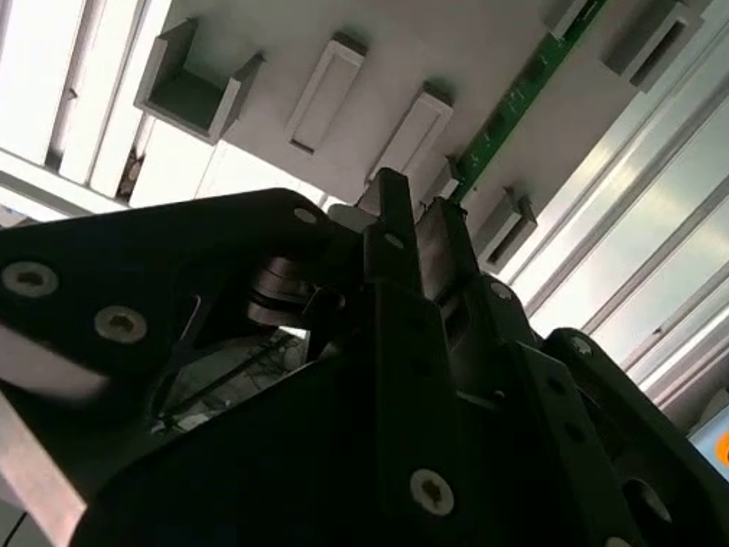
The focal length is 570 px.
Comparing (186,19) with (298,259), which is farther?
(186,19)

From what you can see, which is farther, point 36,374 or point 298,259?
point 298,259

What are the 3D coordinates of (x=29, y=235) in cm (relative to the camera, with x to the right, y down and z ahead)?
(-4.6, -0.5, 7.9)

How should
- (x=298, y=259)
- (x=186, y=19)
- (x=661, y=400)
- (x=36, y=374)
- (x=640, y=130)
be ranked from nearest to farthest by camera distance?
(x=36, y=374) < (x=298, y=259) < (x=186, y=19) < (x=640, y=130) < (x=661, y=400)

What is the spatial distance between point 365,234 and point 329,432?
0.053 metres

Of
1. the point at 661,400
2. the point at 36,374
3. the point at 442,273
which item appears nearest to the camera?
the point at 36,374

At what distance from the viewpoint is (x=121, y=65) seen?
0.907 feet

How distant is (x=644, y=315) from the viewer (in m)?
0.340

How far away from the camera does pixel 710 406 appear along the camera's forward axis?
0.356 m

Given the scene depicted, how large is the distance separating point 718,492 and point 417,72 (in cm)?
21.3

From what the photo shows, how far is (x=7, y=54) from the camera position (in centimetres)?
27.6

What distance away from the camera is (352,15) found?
0.816 feet

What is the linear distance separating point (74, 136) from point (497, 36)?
0.221 metres

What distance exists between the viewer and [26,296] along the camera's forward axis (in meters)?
0.071

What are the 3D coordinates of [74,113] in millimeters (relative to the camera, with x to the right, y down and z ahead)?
(-151, -83, 294)

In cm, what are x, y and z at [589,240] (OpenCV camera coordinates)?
(12.5, -1.9, 31.5)

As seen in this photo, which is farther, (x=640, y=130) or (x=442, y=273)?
(x=640, y=130)

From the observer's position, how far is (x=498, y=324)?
0.115 metres

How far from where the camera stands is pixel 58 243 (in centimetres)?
8.0

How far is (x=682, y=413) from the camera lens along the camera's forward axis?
38.1cm

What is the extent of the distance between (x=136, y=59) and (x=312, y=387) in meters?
0.249

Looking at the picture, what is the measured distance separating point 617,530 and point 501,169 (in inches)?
9.17

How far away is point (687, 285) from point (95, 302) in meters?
0.335
